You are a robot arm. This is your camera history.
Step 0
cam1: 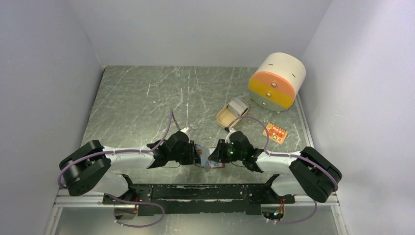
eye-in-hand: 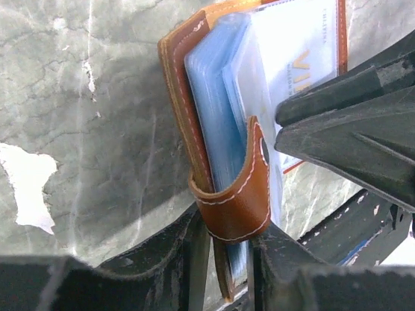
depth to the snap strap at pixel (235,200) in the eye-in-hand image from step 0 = 3.9 inches
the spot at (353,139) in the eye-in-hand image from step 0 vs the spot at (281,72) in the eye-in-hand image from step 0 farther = The spot at (281,72) in the eye-in-hand image from step 0
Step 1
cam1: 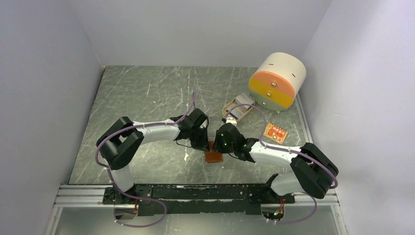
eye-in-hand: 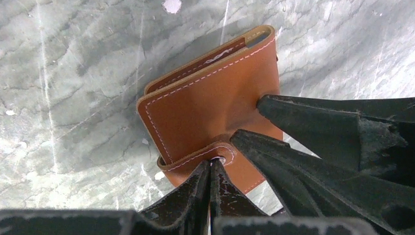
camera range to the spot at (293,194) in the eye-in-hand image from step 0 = 8.5 inches
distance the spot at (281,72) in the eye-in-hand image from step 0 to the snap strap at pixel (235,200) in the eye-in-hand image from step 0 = 3.9 inches
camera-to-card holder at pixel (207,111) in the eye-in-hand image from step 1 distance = 5.2 inches
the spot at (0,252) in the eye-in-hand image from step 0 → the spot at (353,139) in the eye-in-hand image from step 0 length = 5.9 inches
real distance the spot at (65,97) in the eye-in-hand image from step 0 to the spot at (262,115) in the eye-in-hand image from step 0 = 3.1 inches
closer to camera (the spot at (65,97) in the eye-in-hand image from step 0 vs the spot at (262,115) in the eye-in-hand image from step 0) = The spot at (65,97) in the eye-in-hand image from step 0
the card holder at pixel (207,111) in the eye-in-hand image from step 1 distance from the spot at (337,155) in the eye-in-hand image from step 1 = 2.9 inches
